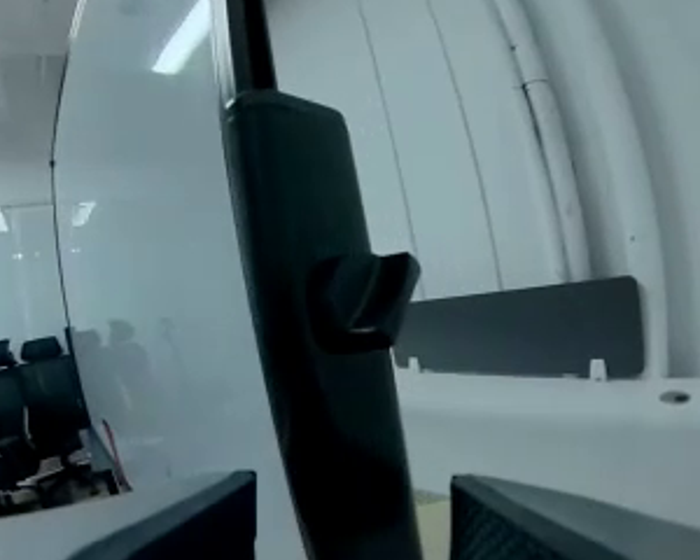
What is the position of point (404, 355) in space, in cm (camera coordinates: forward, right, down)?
(134.1, 21.6, 29.5)

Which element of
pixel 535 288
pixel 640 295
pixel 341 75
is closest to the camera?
pixel 640 295

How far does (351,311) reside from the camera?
8.6 centimetres

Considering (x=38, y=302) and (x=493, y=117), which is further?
(x=38, y=302)

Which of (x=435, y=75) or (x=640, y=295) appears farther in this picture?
(x=435, y=75)

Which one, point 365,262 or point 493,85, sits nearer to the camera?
point 365,262

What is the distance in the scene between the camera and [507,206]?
3.301 feet

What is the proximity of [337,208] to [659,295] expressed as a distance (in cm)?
99.8

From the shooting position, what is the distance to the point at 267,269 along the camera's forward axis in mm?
84

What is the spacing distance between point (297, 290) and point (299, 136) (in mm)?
41

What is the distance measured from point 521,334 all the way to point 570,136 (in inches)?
22.76

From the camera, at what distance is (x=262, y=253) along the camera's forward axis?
8.4 centimetres

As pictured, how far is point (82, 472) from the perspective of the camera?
216.7 centimetres

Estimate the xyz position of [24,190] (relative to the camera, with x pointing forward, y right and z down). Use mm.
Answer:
(2514, -2987, -901)

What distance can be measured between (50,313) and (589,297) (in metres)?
3.73

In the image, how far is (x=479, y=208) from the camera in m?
1.08

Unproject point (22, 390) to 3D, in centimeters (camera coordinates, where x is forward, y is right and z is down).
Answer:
(196.3, -246.7, 78.3)

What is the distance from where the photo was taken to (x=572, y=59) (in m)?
0.79

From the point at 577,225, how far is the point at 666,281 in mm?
271

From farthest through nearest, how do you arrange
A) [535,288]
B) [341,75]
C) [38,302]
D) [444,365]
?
1. [38,302]
2. [341,75]
3. [444,365]
4. [535,288]

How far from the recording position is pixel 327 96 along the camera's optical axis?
1.51 metres

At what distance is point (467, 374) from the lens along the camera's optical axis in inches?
44.97

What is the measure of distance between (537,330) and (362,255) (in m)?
1.03
